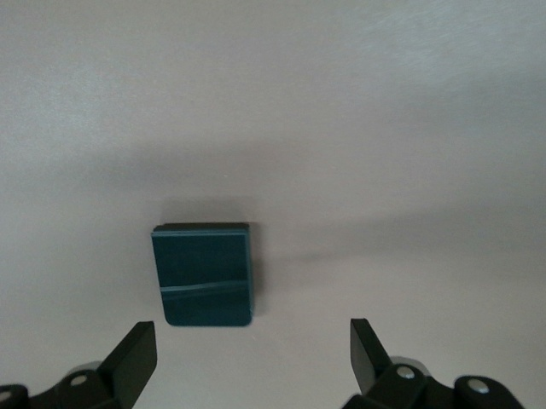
Operator: How far is the phone from the end of the gripper fingers, in m? Digits only.
Robot: 0.088
